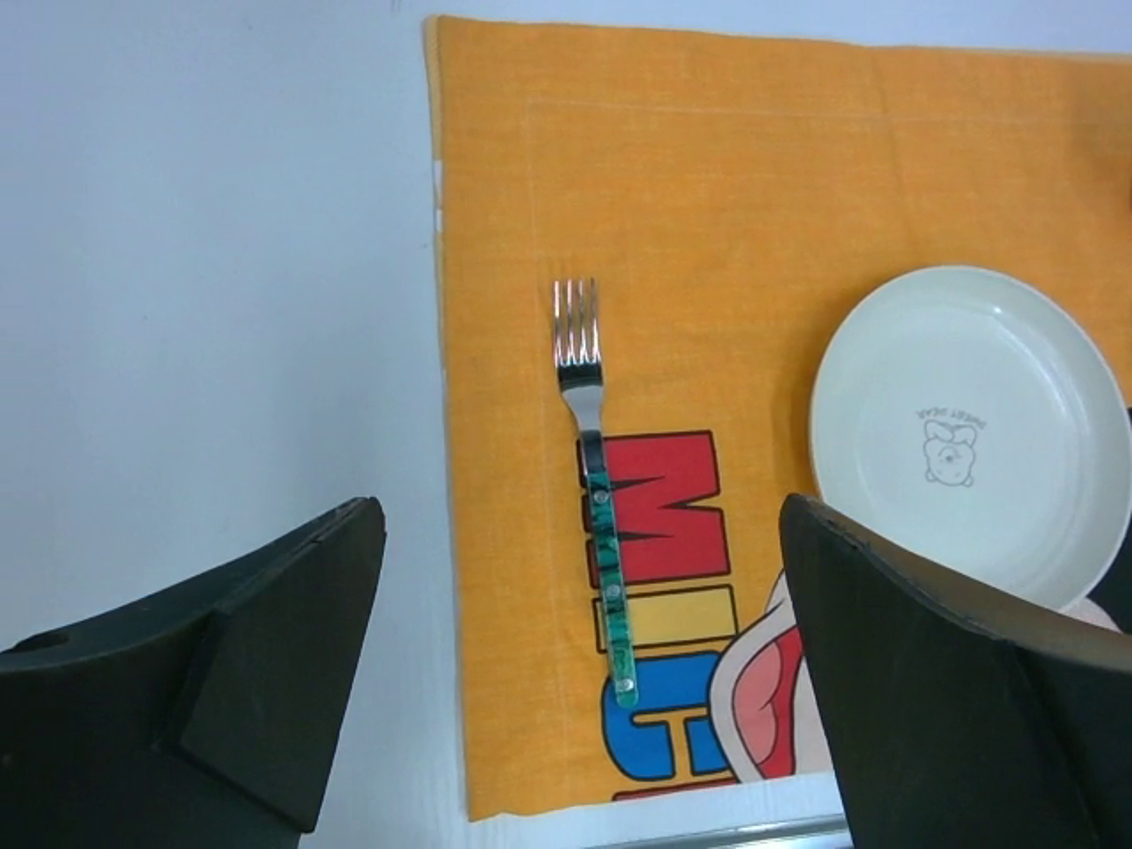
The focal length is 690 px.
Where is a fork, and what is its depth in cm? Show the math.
Location: (575, 296)
Edge pixels: (571, 280), (612, 685)
Size in pixels = √((612 − 571)² + (685 − 280)²) = 407 px
Real size ≈ 20.7 cm
Depth = focal length × real size / size in pixels = 690 × 20.7 / 407 = 35.1 cm
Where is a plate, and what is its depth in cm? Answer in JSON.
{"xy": [973, 434], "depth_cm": 39.2}
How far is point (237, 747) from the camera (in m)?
0.088
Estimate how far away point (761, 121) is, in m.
0.404
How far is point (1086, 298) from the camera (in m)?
0.424
